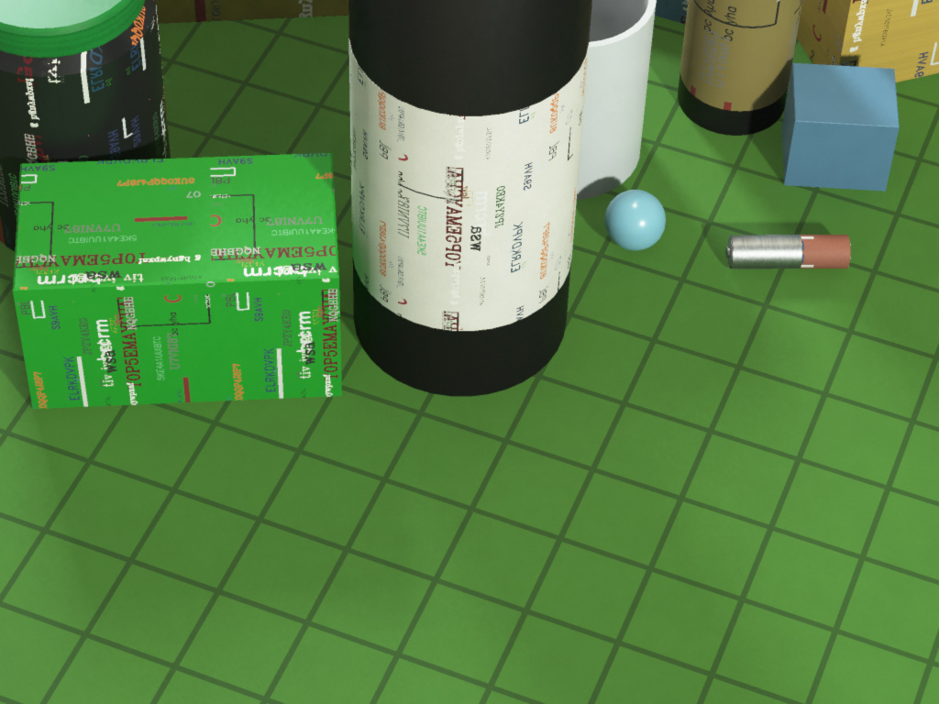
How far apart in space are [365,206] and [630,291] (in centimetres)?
14.4

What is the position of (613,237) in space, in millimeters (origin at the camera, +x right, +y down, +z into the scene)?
(60, -48, 1044)

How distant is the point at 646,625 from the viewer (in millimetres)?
928

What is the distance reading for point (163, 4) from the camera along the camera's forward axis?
3.710 ft

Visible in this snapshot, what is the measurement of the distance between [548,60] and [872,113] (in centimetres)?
23.1

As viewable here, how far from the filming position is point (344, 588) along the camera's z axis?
0.94m

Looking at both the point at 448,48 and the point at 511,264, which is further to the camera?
the point at 511,264

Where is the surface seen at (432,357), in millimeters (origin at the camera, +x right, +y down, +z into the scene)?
(-15, 2, 982)

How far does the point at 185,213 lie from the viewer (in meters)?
0.96

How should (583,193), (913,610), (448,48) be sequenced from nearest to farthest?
(448,48) < (913,610) < (583,193)

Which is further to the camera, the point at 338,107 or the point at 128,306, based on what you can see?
the point at 338,107

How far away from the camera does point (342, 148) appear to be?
1090 millimetres

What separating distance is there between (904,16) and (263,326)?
332 mm

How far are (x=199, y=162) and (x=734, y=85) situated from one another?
24.6 cm

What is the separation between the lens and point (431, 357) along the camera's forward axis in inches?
38.69

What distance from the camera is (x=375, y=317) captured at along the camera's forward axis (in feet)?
3.24

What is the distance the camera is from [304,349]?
97.3 cm
